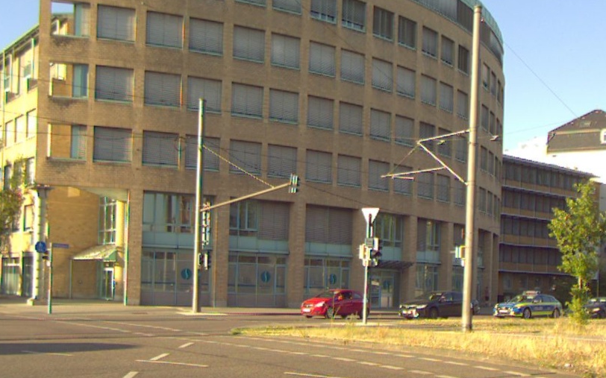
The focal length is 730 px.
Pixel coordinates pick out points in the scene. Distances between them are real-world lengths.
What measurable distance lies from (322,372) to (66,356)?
14.7ft

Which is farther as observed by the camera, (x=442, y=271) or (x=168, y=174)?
(x=442, y=271)

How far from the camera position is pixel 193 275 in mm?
41051

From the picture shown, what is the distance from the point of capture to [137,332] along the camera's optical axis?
18.5 metres

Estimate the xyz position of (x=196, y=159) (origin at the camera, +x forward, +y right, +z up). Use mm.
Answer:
(41804, -6029, 1560)

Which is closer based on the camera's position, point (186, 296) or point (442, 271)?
point (186, 296)

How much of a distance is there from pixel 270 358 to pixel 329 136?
39225mm

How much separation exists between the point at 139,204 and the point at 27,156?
11696mm

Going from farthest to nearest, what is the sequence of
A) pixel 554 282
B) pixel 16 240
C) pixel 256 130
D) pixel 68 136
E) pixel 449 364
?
pixel 554 282, pixel 16 240, pixel 256 130, pixel 68 136, pixel 449 364

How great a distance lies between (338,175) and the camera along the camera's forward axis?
51.7 metres

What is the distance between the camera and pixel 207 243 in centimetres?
4673

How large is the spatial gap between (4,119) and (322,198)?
95.3ft

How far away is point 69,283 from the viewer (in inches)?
2099

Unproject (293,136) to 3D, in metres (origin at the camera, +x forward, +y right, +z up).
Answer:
(49.59, -0.67, 3.27)

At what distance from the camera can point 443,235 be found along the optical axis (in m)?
60.0

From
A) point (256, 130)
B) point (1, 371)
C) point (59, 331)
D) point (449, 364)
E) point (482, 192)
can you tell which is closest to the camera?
point (1, 371)

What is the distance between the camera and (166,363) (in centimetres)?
1154

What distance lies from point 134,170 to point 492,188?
3985 centimetres

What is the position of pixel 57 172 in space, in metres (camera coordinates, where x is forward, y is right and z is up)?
(43.47, -14.50, 0.92)

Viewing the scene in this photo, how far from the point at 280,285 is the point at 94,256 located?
15.3m

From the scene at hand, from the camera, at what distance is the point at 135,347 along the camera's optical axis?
14.3 m

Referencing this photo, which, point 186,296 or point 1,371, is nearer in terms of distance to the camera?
point 1,371

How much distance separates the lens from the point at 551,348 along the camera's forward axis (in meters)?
15.4
